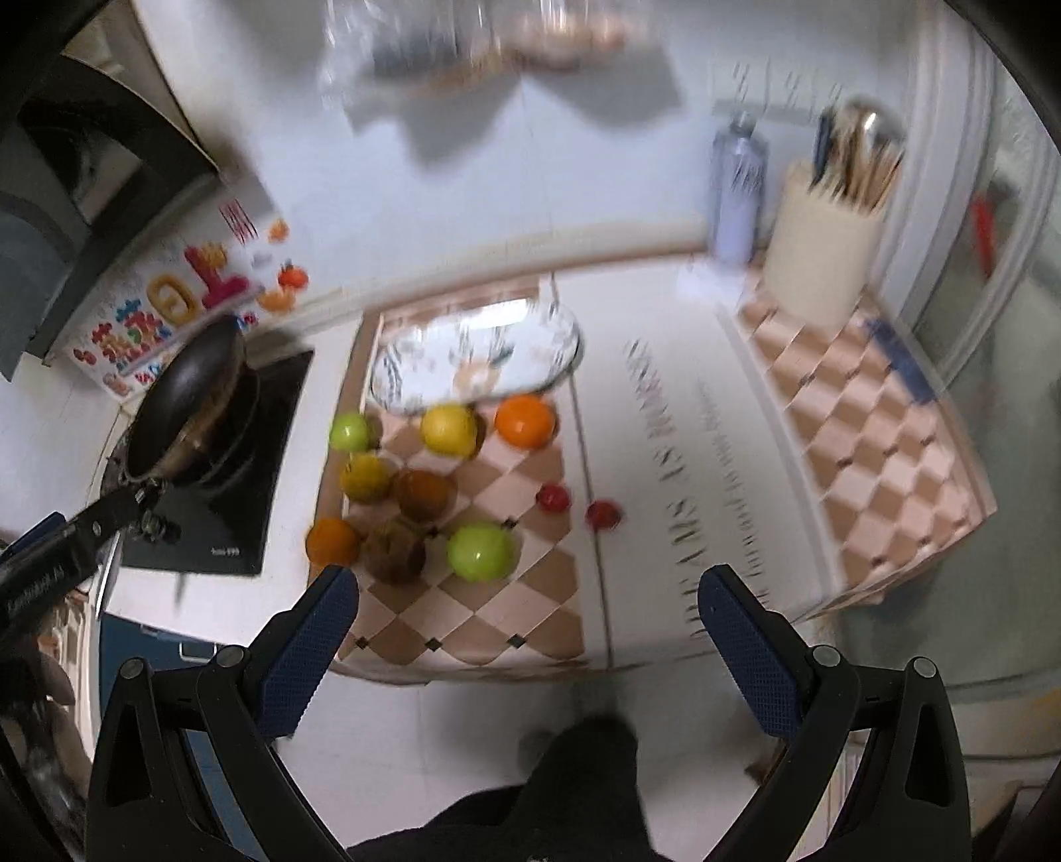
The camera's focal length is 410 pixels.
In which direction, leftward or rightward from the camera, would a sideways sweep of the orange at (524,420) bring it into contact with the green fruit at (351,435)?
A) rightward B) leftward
B
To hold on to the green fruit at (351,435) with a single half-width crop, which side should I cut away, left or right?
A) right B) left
A
